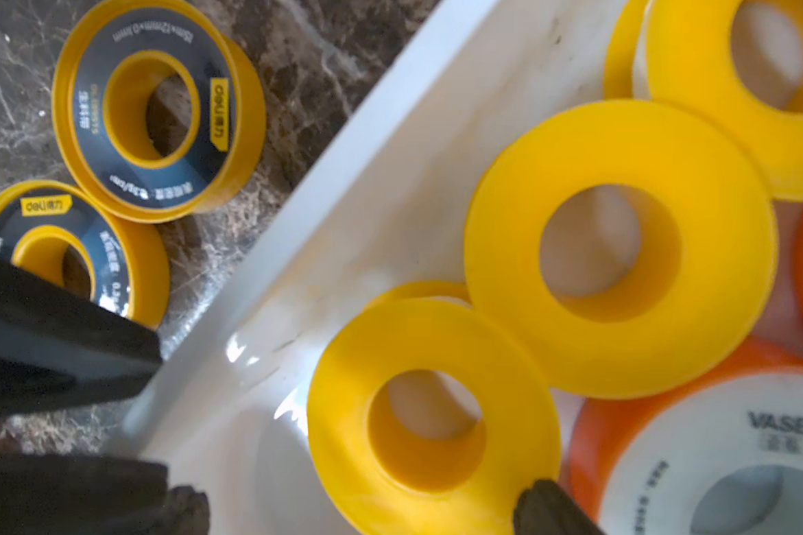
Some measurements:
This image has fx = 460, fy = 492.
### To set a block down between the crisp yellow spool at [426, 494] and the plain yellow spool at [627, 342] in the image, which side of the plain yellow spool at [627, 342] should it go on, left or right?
left

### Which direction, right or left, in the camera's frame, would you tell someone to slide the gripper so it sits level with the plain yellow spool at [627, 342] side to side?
right

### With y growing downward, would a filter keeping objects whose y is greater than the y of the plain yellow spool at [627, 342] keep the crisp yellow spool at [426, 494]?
yes

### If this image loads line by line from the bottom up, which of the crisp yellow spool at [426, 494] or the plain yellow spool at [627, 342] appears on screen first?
the crisp yellow spool

